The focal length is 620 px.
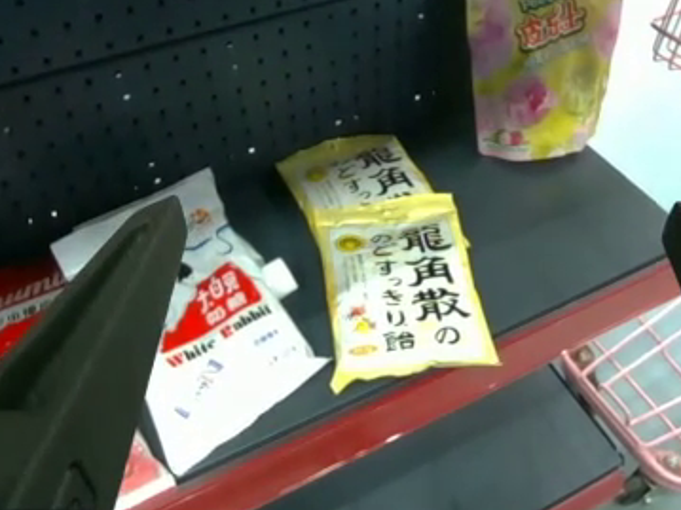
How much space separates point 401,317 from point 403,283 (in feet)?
0.115

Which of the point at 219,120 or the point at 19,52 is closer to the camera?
the point at 19,52

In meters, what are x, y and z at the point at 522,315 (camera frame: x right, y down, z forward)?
(0.157, 0.053, 0.527)

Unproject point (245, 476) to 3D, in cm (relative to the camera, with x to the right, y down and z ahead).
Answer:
(-6.8, 16.3, 46.5)

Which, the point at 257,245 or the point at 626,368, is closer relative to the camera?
the point at 257,245

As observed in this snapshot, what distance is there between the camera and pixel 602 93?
64.1cm

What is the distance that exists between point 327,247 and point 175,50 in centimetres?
21.4

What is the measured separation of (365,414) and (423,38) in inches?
15.07

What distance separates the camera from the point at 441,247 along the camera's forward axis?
0.551 m

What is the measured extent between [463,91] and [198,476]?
482 millimetres

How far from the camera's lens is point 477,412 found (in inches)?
34.52

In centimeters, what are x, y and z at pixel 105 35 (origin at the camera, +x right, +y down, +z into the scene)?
(-18.7, -17.7, 51.4)

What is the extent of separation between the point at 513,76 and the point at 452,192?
0.422 feet

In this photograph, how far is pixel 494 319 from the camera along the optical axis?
1.722 feet

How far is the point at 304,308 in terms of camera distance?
0.536 meters

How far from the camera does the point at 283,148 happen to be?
655mm

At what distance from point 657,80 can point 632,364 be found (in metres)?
1.047

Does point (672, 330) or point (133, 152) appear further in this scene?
point (672, 330)

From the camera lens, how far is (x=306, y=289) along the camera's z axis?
55.1cm

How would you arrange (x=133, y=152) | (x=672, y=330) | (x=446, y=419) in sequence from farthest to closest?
(x=672, y=330)
(x=446, y=419)
(x=133, y=152)

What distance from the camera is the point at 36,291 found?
1.821 feet

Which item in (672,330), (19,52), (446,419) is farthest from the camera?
(672,330)

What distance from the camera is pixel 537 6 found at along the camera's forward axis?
0.585 meters
